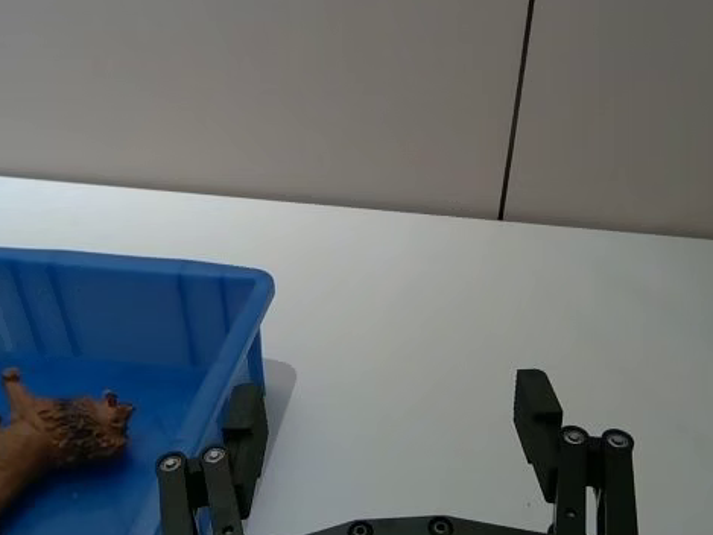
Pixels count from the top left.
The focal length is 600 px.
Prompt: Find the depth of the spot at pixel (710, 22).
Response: 16.4 inches

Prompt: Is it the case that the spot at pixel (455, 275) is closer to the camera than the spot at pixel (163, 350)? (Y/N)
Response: N

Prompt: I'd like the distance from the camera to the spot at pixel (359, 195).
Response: 21.5 inches

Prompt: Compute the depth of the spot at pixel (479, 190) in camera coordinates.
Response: 20.5 inches

